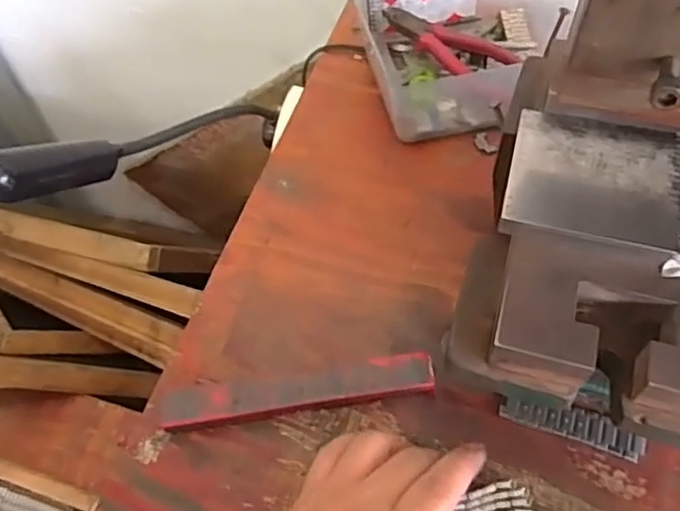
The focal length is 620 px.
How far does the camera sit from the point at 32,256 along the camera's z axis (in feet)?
2.255

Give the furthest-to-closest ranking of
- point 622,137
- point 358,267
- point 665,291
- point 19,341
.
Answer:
point 19,341 → point 358,267 → point 622,137 → point 665,291

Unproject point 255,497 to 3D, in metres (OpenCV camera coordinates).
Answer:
(-0.045, 0.127, 0.328)

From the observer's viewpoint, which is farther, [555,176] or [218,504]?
[218,504]

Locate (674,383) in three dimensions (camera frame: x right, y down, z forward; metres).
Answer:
(0.131, 0.050, 0.244)

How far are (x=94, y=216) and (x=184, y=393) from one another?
782 mm

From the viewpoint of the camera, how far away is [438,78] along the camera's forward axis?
1.533 feet

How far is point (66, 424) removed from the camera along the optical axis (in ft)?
1.945

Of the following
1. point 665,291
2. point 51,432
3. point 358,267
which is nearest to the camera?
point 665,291

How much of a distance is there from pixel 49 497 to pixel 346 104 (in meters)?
0.376

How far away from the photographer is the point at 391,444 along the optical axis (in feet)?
0.985

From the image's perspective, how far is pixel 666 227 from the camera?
27.0 centimetres

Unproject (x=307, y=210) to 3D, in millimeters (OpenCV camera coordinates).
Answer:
(-22, -31, 433)

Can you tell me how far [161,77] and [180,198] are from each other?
0.216m

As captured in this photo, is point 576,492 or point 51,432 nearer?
point 576,492

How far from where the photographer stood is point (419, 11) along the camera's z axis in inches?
19.33

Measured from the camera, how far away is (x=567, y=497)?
12.57 inches

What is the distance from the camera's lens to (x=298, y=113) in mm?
487

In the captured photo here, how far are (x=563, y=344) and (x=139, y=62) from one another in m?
0.717

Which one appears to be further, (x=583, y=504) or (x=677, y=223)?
(x=583, y=504)

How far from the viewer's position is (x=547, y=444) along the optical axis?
33.5 centimetres

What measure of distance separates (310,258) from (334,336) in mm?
60

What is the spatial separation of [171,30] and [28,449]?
0.500 m
